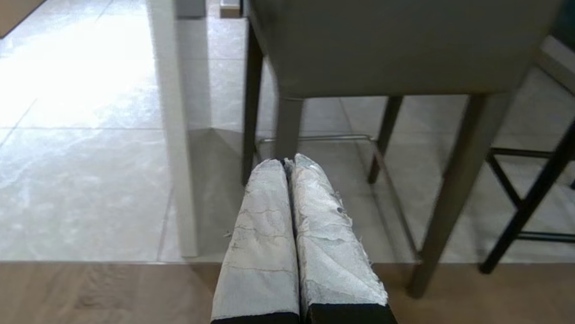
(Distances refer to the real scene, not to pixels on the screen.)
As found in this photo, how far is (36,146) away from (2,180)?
18.3cm

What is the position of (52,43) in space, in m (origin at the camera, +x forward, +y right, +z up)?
(1.953, -1.147, 0.580)

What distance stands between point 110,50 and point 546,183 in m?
1.815

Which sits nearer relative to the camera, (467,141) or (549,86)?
(467,141)

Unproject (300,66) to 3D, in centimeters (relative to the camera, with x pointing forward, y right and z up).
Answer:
(57.4, 1.5, 12.8)

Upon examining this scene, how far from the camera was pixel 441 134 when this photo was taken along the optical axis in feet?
5.086

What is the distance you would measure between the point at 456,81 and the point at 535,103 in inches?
55.02

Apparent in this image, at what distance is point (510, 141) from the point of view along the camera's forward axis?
1.558 m

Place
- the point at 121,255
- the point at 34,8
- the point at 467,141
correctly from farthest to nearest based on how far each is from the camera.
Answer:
1. the point at 34,8
2. the point at 121,255
3. the point at 467,141

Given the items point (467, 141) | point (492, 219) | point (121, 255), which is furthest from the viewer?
point (492, 219)

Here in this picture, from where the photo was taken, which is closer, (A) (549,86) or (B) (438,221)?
(B) (438,221)

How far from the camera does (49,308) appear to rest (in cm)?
84.8

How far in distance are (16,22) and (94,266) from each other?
1.778 metres

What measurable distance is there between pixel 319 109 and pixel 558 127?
899 mm

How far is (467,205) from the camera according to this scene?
1251mm

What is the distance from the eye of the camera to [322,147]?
142.7cm

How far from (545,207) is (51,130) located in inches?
62.95

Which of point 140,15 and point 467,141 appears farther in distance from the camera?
point 140,15

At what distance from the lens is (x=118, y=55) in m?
1.889

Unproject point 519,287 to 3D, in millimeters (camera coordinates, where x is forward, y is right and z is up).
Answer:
(1030, 558, -305)

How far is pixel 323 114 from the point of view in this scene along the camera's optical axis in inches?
62.89

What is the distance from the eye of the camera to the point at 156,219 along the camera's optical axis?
42.98 inches

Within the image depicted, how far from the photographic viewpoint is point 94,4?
2.426 meters
